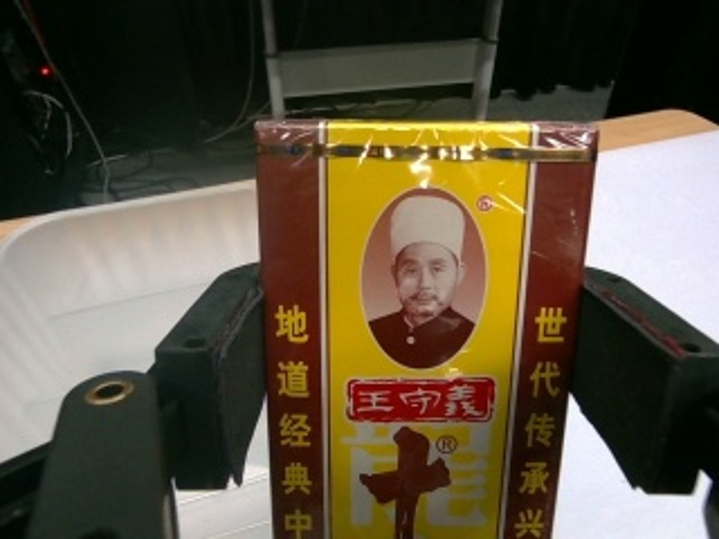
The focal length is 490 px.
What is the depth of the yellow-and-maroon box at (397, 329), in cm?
8.6
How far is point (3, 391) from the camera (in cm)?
19.1
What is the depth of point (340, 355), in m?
0.09
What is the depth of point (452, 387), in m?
0.09
